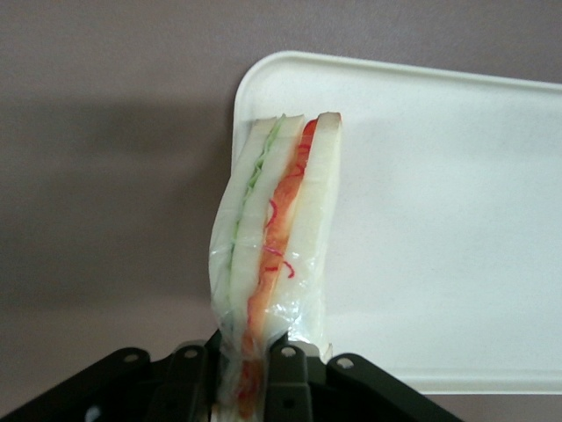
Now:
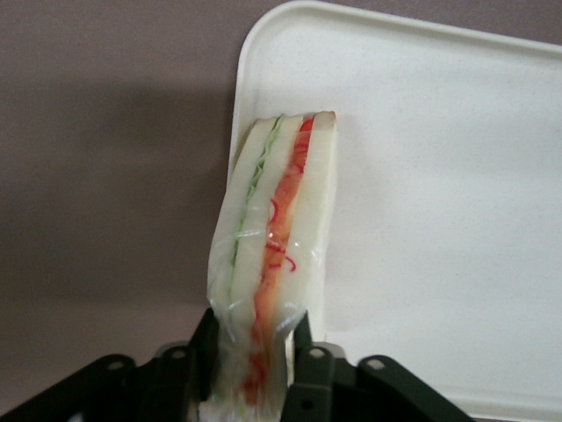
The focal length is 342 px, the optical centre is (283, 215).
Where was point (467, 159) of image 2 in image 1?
[432, 171]
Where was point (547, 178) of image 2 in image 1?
[499, 183]
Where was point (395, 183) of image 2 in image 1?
[374, 195]
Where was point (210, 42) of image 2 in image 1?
[209, 87]
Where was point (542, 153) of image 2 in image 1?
[493, 162]
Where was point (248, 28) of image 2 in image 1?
[241, 74]
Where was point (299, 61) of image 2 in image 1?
[285, 99]
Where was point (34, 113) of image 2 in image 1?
[55, 156]
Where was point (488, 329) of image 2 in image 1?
[463, 314]
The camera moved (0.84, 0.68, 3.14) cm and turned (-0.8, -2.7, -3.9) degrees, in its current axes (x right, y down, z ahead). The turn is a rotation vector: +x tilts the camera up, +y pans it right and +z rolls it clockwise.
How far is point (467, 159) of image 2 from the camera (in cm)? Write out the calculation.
Match in image 1: (432, 171)
Lens distortion: small
Without the rotation = (432, 171) rotated by (0.8, 2.7, 3.9) degrees = (455, 176)
Parallax in y = 176 − 159 = 17 px
Pixels from centre = 176 − 215 = -39 px
Depth = (focal length × move down − pixels from centre × move ahead) ÷ parallax = (342 × 0.68 − (-39) × 3.14) ÷ 17 = (232.56 − (-122.46)) ÷ 17 = 355.02 ÷ 17 = 20.9 cm
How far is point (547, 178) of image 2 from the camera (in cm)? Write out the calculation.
Match in image 1: (499, 183)
Lens distortion: small
Without the rotation = (499, 183) rotated by (0.8, 2.7, 3.9) degrees = (524, 193)
Parallax in x = 524 − 547 = -23 px
Pixels from centre = 524 − 283 = 241 px
Depth = (focal length × move right − pixels from centre × move ahead) ÷ parallax = (342 × 0.84 − 241 × 3.14) ÷ (-23) = (287.28 − 756.74) ÷ (-23) = -469.46 ÷ (-23) = 20.4 cm
